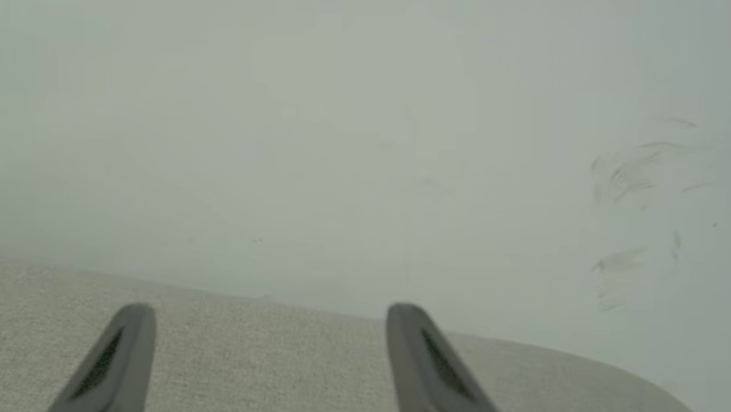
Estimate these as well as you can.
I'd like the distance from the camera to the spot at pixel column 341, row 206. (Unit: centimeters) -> about 60.8cm
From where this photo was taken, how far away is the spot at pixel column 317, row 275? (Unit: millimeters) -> about 629mm
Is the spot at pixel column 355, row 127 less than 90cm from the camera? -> yes
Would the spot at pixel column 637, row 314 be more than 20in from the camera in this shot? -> yes
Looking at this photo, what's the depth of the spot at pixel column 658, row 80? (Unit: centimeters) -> about 59.9cm
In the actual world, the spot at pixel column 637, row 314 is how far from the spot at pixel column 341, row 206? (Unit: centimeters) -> about 34.5cm
